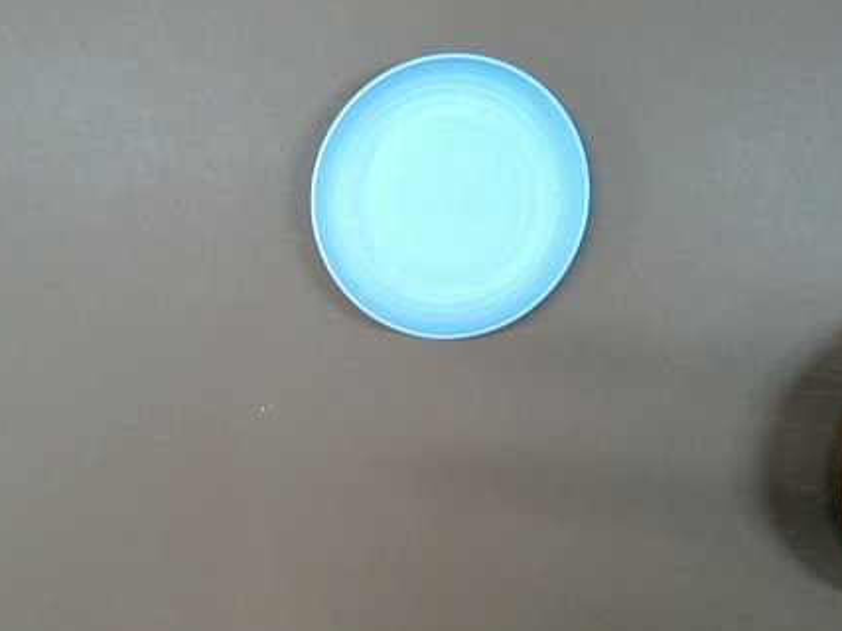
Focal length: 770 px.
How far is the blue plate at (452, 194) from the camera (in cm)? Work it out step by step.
Real span ≈ 20.1 cm
Edge pixels: (450, 54), (450, 340)
Apparent span = 340 - 54 = 286 px
Distance from the camera = focal length · real span / apparent span = 770 · 20.1 / 286 = 54.1 cm
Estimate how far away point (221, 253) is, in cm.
59.3
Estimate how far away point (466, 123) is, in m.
0.551
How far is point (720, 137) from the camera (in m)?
0.550
